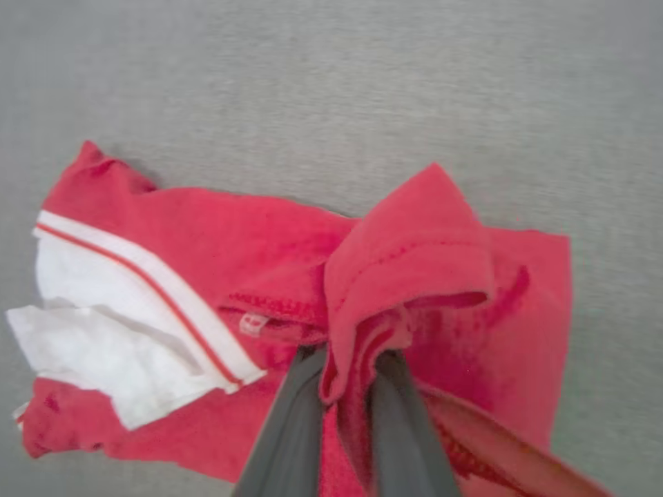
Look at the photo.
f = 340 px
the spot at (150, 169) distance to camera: 0.233 m
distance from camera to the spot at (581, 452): 0.156 m
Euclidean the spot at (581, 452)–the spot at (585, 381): 0.033 m
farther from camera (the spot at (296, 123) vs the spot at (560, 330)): The spot at (296, 123)
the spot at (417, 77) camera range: 0.218 m
